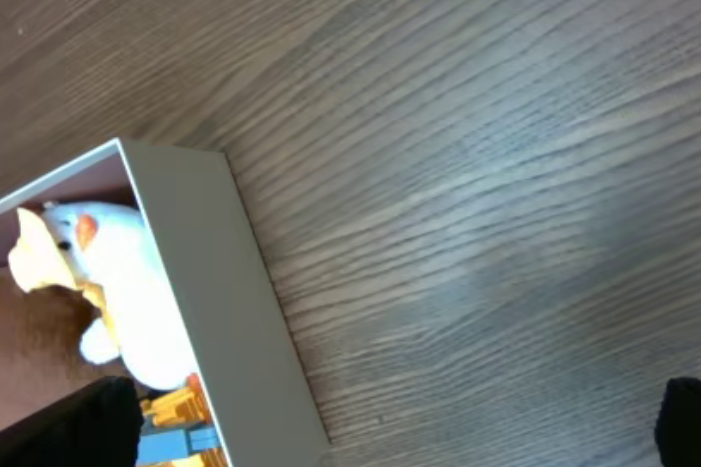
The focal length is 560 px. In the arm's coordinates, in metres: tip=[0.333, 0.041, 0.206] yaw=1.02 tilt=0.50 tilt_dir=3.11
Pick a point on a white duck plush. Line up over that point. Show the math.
White duck plush: at (98, 230)
Where the gripper would land: (496, 270)
Gap right in the image ≈ -0.210 m
Gap up in the image ≈ 0.020 m
Image right, in the arm's axes = (cos(yaw), sin(yaw)) = (cos(1.02), sin(1.02)) = (0.523, 0.852)
Image up, in the arm's axes = (-sin(yaw), cos(yaw)) = (-0.852, 0.523)
Move = gap right * image right + gap up * image up = -0.210 * (0.523, 0.852) + 0.020 * (-0.852, 0.523) = (-0.127, -0.168) m
Goal = tip + move = (0.333, 0.041) + (-0.127, -0.168) = (0.206, -0.127) m
Distance to move = sqrt((-0.127)^2 + (-0.168)^2) = 0.211 m
Lined up to begin with (within 0.02 m)? 0.211 >= 0.02, so no
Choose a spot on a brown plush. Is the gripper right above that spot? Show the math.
Brown plush: at (19, 364)
Where the gripper would land: (496, 270)
Gap right in the image ≈ -0.248 m
Gap up in the image ≈ -0.054 m
Image right, in the arm's axes = (cos(yaw), sin(yaw)) = (cos(1.02), sin(1.02)) = (0.523, 0.852)
Image up, in the arm's axes = (-sin(yaw), cos(yaw)) = (-0.852, 0.523)
Move = gap right * image right + gap up * image up = -0.248 * (0.523, 0.852) + (-0.054) * (-0.852, 0.523) = (-0.084, -0.240) m
Goal = tip + move = (0.333, 0.041) + (-0.084, -0.240) = (0.249, -0.199) m
Distance to move = sqrt((-0.084)^2 + (-0.240)^2) = 0.254 m
Lined up (within 0.02 m)? 0.254 >= 0.02, so no
